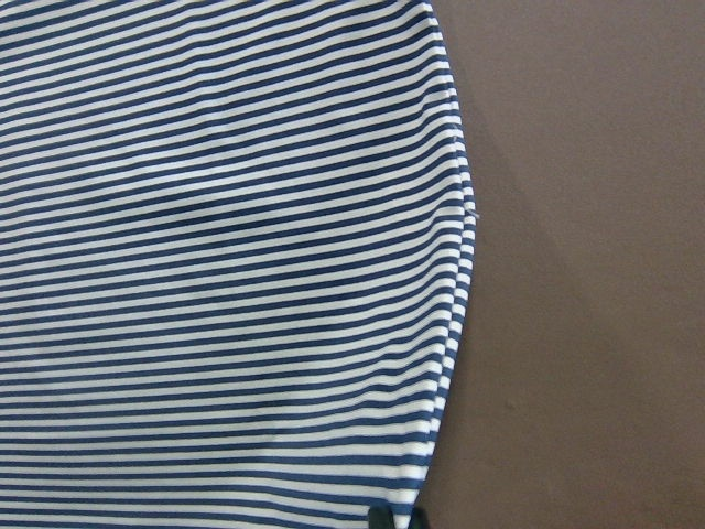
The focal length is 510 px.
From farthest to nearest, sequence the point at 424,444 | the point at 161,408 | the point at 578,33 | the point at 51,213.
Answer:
the point at 51,213 → the point at 161,408 → the point at 578,33 → the point at 424,444

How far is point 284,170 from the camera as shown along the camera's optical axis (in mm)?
230

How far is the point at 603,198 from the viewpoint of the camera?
20.0 cm

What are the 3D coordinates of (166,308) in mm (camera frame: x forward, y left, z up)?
(241, 89, -21)

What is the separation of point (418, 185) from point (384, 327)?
6.1 cm

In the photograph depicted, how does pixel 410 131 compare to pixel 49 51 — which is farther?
pixel 49 51

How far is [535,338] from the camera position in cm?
20.5

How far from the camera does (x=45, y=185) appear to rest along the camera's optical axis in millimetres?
260

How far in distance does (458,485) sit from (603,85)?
171mm

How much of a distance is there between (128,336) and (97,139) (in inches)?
3.95

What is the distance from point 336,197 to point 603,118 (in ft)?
0.366

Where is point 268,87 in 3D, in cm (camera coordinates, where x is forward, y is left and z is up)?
(23.5, 3.9, 8.1)

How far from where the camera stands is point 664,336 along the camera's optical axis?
7.67 inches

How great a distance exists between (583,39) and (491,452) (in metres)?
0.170

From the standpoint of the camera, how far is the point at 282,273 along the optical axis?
8.97 inches

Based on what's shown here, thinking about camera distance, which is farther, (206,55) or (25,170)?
(25,170)

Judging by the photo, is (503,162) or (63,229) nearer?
(503,162)

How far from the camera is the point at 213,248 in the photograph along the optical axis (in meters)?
0.236

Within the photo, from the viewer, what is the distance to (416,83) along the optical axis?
21.7cm

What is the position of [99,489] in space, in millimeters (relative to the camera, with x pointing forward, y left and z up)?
(236, 118, -105)

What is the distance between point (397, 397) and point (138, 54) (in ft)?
0.677

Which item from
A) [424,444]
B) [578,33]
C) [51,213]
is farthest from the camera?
[51,213]

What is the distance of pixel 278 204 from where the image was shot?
0.749 ft
